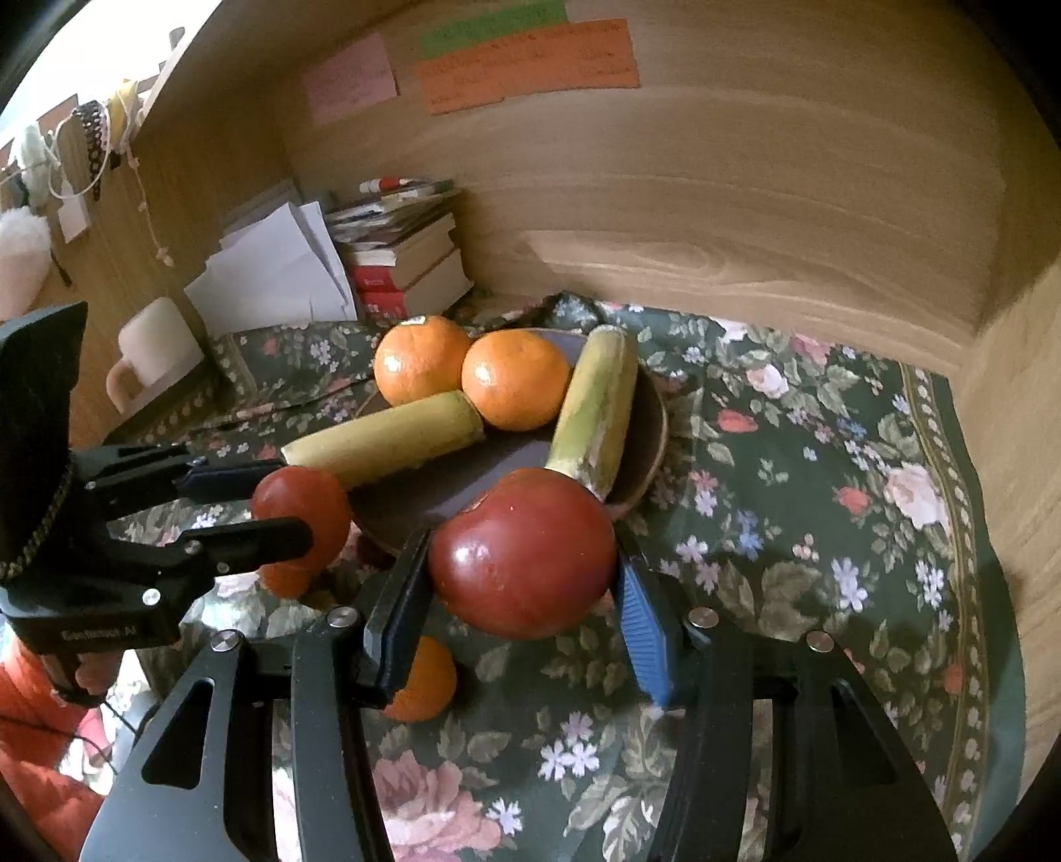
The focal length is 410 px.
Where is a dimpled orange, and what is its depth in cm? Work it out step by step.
Position in the image: (517, 375)
Endpoints: (498, 428), (529, 331)
Span in pixels = √((529 - 498)² + (428 - 331)²) = 102 px
Real span ≈ 5.8 cm
Distance = focal length × real span / span in pixels = 410 × 5.8 / 102 = 23.3 cm
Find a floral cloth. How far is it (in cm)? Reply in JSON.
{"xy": [815, 492], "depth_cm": 17.9}
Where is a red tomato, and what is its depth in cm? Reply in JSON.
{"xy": [292, 492], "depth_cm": 14.8}
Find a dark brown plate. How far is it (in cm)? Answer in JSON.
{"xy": [429, 492], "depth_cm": 22.3}
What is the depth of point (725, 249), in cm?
27.6
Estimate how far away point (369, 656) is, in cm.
6.7
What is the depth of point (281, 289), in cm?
35.6
